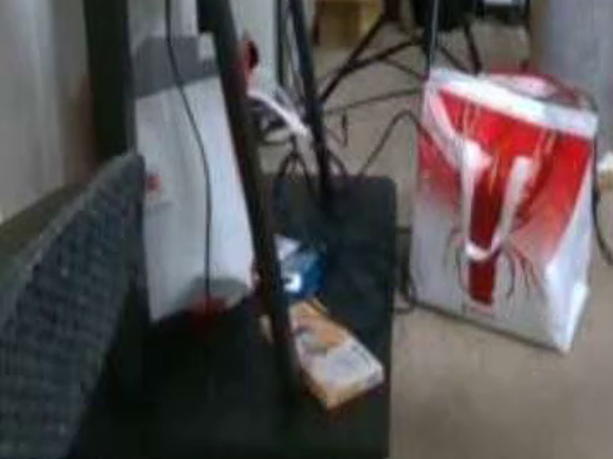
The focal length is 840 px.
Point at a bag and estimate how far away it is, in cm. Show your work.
Location: (504, 173)
Edges: (416, 201), (591, 216)
Size in the image = sqrt((591 - 416)^2 + (216 - 201)^2) = 176 px
Real size ≈ 28.5 cm
Distance = focal length * real size / size in the image = 840 * 28.5 / 176 = 136.0 cm
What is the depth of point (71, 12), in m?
1.038
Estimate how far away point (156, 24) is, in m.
1.272
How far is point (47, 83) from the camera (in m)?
0.980
